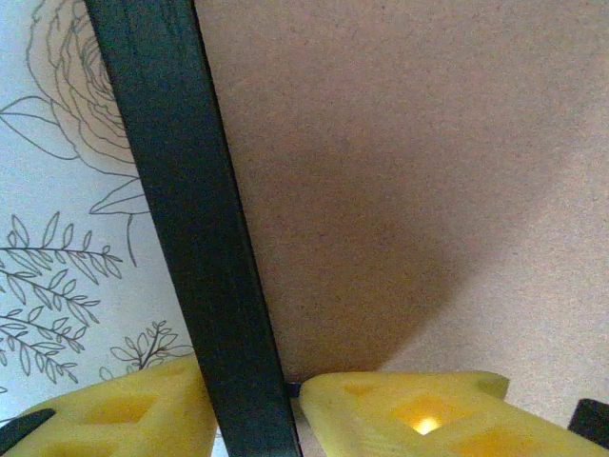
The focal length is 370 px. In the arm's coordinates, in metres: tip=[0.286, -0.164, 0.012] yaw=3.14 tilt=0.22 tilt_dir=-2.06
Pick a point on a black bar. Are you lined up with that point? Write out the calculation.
Black bar: at (150, 43)
Going straight down, the gripper lands at: (314, 364)
Error right in the picture ≈ -0.027 m
Error up in the picture ≈ 0.072 m
Picture right, in the arm's axes = (cos(yaw), sin(yaw)) = (cos(3.14), sin(3.14)) = (-1.000, 0.002)
Picture up, in the arm's axes = (-sin(yaw), cos(yaw)) = (-0.002, -1.000)
Move = error right × picture right + error up × picture up = -0.027 × (-1.000, 0.002) + 0.072 × (-0.002, -1.000) = (0.027, -0.072) m
New position = tip + move = (0.286, -0.164) + (0.027, -0.072) = (0.313, -0.236) m
Distance to move = √(0.027² + (-0.072)²) = 0.077 m
Lined up (within 0.02 m)? 0.077 ≥ 0.02, so no
